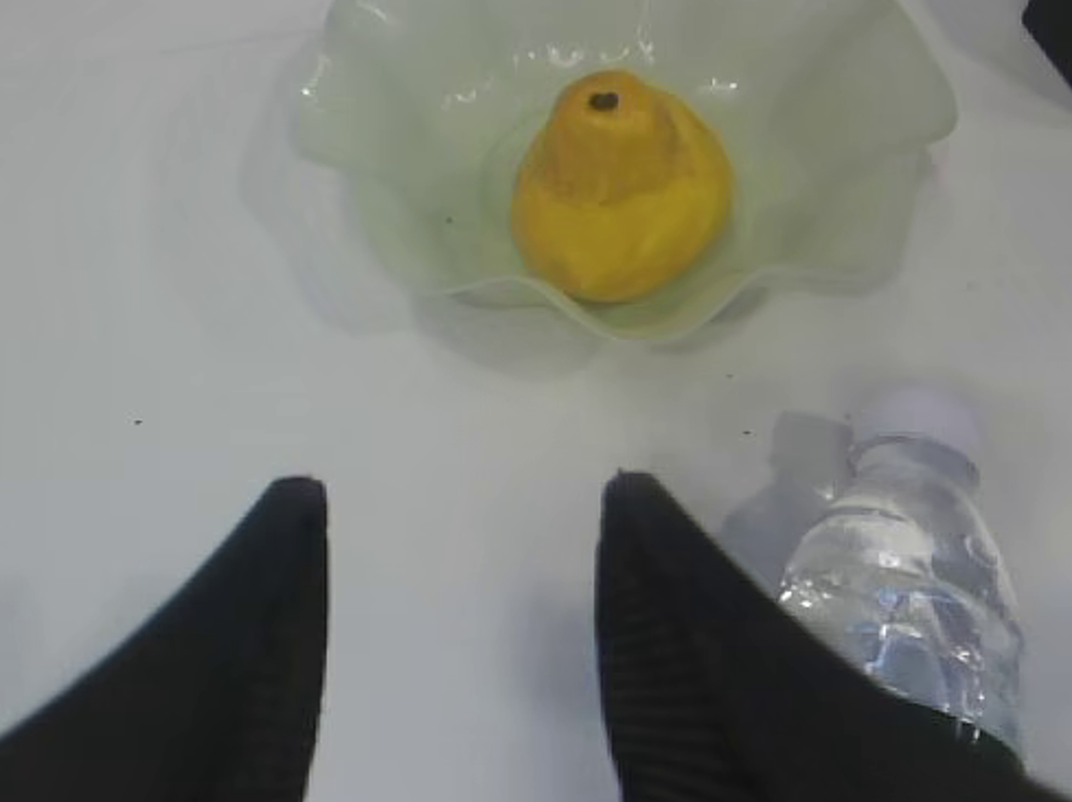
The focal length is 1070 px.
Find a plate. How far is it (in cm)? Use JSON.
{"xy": [400, 1], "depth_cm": 41.4}
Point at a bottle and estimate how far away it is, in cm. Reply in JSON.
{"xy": [902, 581], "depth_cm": 25.9}
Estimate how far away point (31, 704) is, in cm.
30.3
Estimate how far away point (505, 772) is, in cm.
28.5
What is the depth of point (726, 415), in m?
0.35
